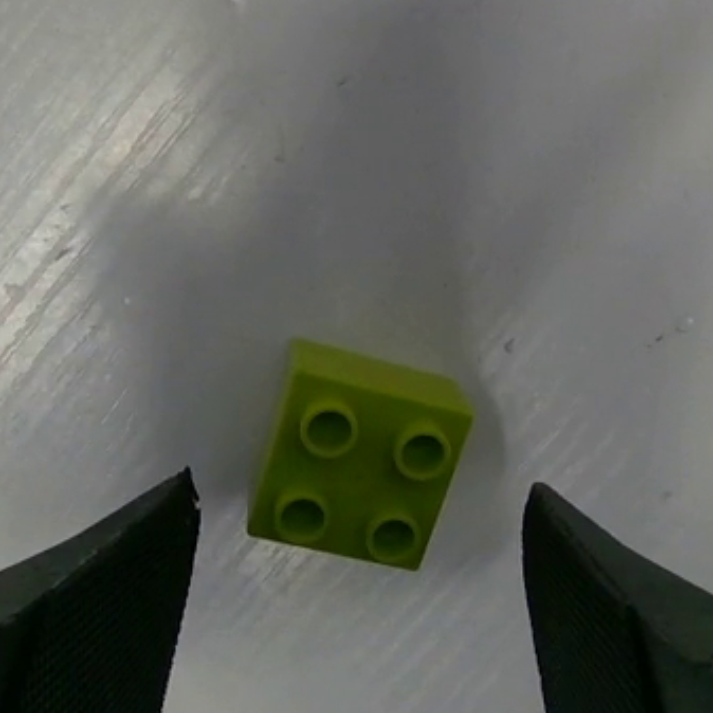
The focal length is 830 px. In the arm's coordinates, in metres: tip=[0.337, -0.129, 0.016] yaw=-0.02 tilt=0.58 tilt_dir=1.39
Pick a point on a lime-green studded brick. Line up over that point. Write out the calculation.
Lime-green studded brick: at (371, 434)
Where the gripper would land: (355, 496)
Offset right in the picture ≈ 0.003 m
Offset up in the picture ≈ 0.014 m
Picture right, in the arm's axes = (cos(yaw), sin(yaw)) = (cos(-0.02), sin(-0.02)) = (1.000, -0.020)
Picture up, in the arm's axes = (-sin(yaw), cos(yaw)) = (0.020, 1.000)
Move = offset right · picture right + offset up · picture up = 0.003 · (1.000, -0.020) + 0.014 · (0.020, 1.000) = (0.003, 0.014) m
Target = tip + move = (0.337, -0.129) + (0.003, 0.014) = (0.340, -0.115) m
Distance to move = √(0.003² + 0.014²) = 0.014 m
Already lined up (within 0.02 m)? 0.014 < 0.02, so yes
